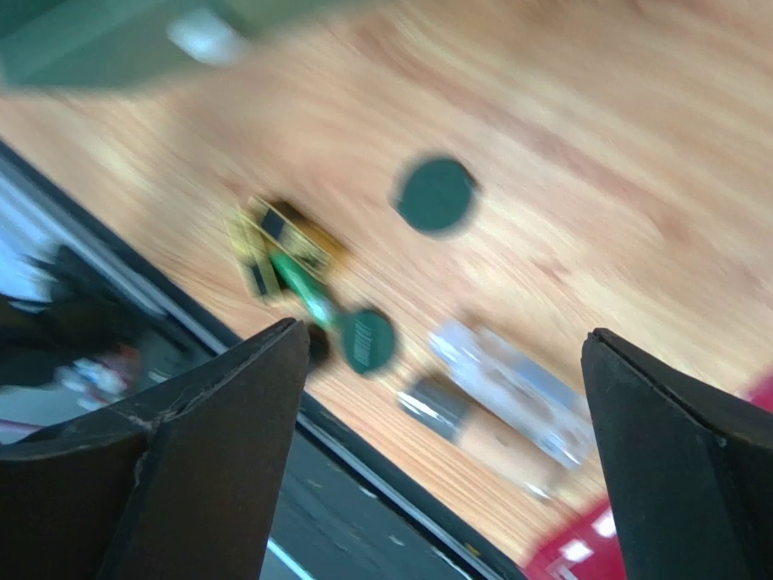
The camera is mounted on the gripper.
**Question:** How wide does the compact at (x=435, y=194) measure (cm)? Tell me briefly.
**Answer:** Roughly 4.9 centimeters.

**Question:** From this vantage point, how far off is the compact at (x=435, y=194) (cm)? Tell me briefly.
**Answer:** Roughly 36.5 centimeters.

